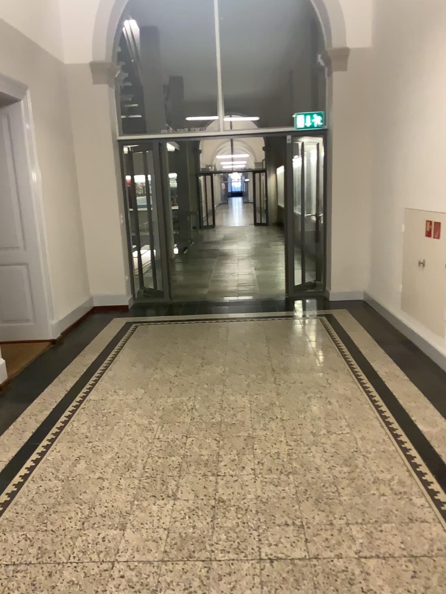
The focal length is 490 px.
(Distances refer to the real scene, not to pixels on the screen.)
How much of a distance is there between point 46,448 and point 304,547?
164cm

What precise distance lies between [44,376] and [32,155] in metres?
2.16

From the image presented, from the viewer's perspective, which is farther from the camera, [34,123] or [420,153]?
[34,123]

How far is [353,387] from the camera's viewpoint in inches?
141

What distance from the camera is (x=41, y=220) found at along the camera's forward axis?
16.0 feet

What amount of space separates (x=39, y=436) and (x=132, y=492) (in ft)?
2.96

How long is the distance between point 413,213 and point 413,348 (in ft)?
4.03

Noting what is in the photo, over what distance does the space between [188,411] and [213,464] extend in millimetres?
698

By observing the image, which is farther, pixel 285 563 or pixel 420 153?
pixel 420 153

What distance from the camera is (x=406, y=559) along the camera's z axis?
1961 millimetres

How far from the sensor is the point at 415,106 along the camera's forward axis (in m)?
4.27

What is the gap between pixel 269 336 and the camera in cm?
488

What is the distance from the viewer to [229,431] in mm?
3033

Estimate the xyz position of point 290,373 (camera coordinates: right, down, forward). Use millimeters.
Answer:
(544, 663, 3916)

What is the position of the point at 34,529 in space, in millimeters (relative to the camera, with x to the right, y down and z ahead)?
(-845, 1079, 2221)

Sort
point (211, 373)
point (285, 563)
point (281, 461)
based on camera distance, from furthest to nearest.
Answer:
point (211, 373) → point (281, 461) → point (285, 563)

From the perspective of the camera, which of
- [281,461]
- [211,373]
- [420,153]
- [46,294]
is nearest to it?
[281,461]

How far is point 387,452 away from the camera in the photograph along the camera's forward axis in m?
2.71

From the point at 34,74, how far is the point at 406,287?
14.0 ft

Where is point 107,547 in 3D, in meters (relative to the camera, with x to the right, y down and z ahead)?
(-0.49, 1.09, 2.09)

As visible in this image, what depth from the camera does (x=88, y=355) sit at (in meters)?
4.54

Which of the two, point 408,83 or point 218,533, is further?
point 408,83

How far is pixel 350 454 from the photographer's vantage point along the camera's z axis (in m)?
2.71
